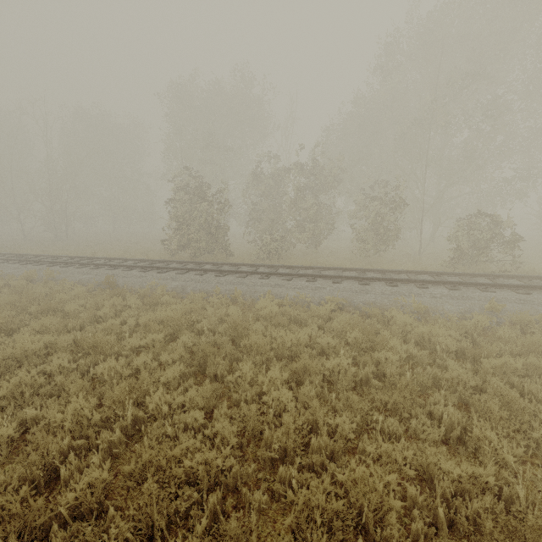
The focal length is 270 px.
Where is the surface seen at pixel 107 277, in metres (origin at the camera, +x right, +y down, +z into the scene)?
(-6.60, 0.26, 10.97)

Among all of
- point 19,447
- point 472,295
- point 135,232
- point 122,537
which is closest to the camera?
point 122,537

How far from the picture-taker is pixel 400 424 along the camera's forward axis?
4.18m

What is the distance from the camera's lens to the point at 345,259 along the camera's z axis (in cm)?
1647

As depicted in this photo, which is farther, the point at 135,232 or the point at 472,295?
the point at 135,232

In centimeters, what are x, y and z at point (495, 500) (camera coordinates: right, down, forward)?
(250, 254, 301)

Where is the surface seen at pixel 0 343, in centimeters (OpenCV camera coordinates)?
(-646, 173, 647)

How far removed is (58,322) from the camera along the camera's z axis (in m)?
7.82

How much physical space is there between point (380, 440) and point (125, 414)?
4.01 meters

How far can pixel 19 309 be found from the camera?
909 centimetres

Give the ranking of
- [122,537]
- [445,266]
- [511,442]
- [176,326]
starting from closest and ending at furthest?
[122,537] < [511,442] < [176,326] < [445,266]

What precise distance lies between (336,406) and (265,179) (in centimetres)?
1725

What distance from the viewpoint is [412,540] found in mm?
2908

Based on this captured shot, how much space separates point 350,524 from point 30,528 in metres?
3.39

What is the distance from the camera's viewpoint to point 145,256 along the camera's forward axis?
19.2 m

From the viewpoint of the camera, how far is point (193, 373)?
5.92 meters

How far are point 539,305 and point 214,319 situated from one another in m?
9.89

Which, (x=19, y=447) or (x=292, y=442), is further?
(x=19, y=447)

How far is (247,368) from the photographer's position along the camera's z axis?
5082 millimetres

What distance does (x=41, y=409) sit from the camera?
479 centimetres

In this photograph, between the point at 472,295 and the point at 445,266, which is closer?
the point at 472,295
